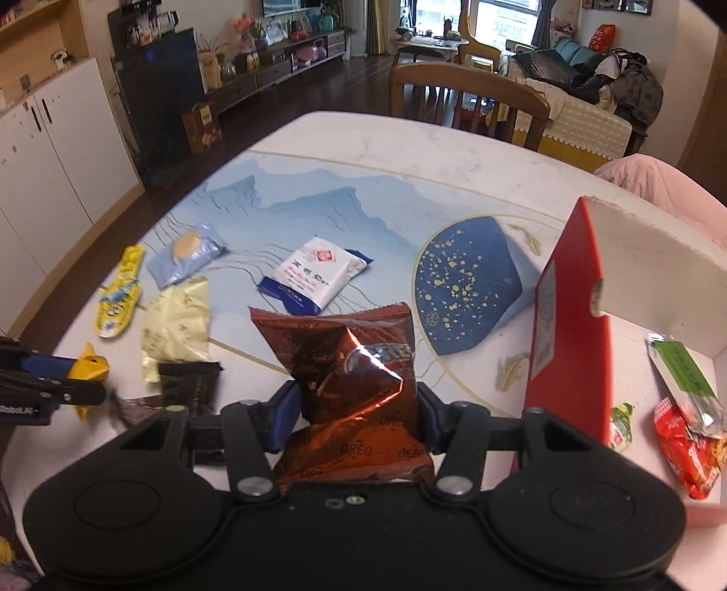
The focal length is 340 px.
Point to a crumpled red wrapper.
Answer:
(686, 449)

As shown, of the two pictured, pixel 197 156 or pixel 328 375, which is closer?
pixel 328 375

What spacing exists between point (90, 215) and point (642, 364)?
2180 mm

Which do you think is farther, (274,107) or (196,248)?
(274,107)

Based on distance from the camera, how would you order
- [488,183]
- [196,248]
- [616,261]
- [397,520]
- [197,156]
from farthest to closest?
[197,156] → [488,183] → [196,248] → [616,261] → [397,520]

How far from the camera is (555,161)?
0.45 m

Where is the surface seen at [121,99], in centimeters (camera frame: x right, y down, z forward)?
(-142.0, -127.0, 136.0)

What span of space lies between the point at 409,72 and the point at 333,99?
214.0cm

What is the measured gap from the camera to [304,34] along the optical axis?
2.62m

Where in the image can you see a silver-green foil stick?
(686, 372)

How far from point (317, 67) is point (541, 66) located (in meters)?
2.59

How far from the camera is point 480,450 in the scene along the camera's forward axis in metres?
0.07

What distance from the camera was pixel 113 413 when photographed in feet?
0.72

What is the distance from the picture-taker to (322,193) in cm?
37.6

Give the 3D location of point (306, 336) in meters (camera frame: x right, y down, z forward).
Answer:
(-0.018, 0.009, 0.118)

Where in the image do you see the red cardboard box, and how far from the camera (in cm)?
[567,318], 19.4 cm

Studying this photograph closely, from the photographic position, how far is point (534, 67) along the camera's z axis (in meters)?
1.62

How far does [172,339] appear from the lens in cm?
21.7

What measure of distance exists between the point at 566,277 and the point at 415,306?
12.6cm

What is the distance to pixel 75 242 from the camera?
1350 mm

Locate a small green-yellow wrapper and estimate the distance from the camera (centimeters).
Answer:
[620, 423], 19.1 centimeters

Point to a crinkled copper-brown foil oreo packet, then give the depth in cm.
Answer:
(350,359), 11.2 cm
